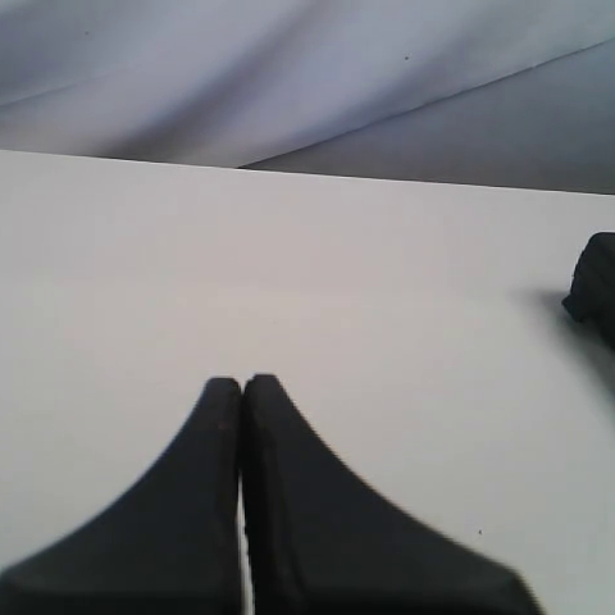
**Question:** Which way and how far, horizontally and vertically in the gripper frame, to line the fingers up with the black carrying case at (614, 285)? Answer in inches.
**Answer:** right 10.0, down 3.2

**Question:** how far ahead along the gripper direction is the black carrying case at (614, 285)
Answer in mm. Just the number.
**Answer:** 300

